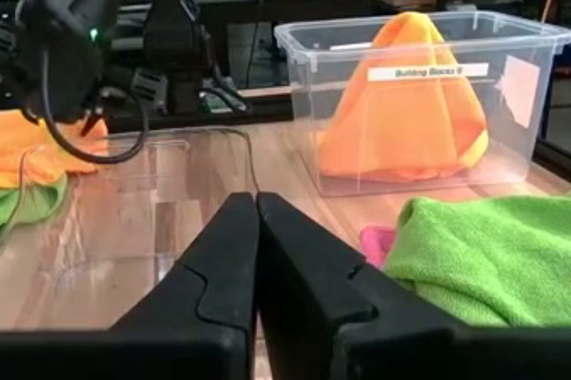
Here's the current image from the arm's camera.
TCP lateral offset to the orange towel @ (406, 132): right by 175 mm
planar gripper move to the green cloth @ (519, 262): right by 190 mm / down by 152 mm
the orange towel @ (406, 132) approach-axis distance ahead of gripper: 381 mm
TCP to the green cloth @ (519, 262) along tool axis: 201 mm
